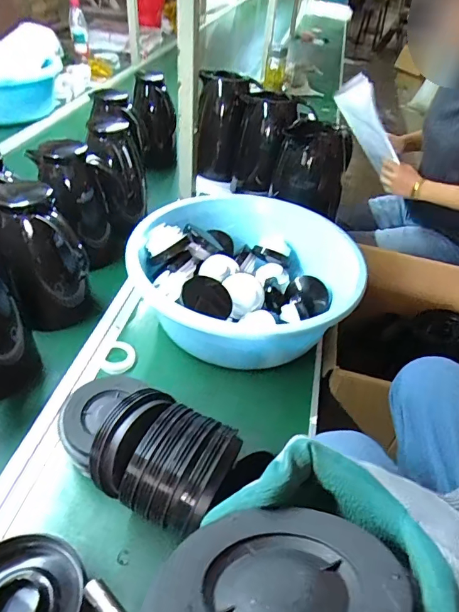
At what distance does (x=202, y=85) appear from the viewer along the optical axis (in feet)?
3.694

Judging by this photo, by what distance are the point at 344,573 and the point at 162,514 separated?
11.25 inches

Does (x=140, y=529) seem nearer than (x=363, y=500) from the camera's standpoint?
No

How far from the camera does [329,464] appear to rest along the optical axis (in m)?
0.258

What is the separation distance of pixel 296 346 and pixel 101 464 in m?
0.305

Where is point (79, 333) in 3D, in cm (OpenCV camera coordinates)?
(-26.2, 4.9, 76.6)

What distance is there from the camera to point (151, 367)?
2.279ft

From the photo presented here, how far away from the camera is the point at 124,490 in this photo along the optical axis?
45.2 centimetres

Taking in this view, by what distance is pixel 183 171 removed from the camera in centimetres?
100.8

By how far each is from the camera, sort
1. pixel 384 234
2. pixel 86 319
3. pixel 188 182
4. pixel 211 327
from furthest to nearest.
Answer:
pixel 384 234, pixel 188 182, pixel 86 319, pixel 211 327

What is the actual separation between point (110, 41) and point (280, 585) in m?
2.598

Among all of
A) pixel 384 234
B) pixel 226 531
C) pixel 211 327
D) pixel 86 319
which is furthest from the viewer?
pixel 384 234

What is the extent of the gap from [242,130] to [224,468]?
94.9 cm

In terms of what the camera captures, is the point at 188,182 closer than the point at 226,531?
No

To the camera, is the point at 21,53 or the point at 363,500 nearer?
the point at 363,500

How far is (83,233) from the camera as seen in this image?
33.40 inches

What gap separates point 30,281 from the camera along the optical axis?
69.7 cm

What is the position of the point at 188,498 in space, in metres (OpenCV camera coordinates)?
(-0.042, 0.197, 0.436)

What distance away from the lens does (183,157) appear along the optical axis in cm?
97.0

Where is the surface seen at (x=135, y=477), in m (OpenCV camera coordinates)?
(-0.099, 0.181, 0.454)

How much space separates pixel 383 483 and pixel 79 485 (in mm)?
401

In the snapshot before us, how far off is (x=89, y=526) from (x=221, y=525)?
33.4 centimetres

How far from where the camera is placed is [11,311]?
607 mm
